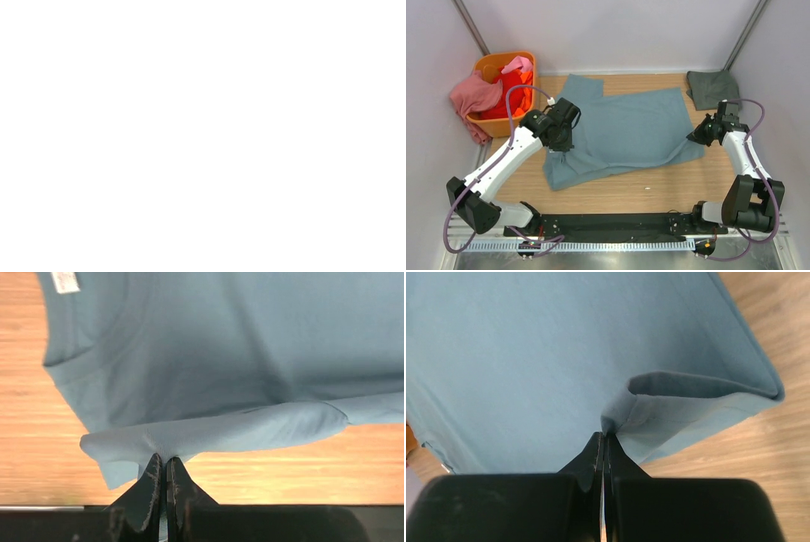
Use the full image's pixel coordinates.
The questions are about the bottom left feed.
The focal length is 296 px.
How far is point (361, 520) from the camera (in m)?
0.033
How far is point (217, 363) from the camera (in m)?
0.305
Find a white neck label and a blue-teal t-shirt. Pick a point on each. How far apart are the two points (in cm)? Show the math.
White neck label: at (63, 275), depth ≈ 27.0 cm
Blue-teal t-shirt: at (233, 332), depth ≈ 29.2 cm
Gap in the image plane ≈ 16.6 cm
Depth gap = 29.2 − 27.0 = 2.2 cm
Straight-line distance = √(gap in the image plane² + depth gap²) = √(16.6² + 2.2²) = 16.7 cm
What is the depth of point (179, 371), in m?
0.308
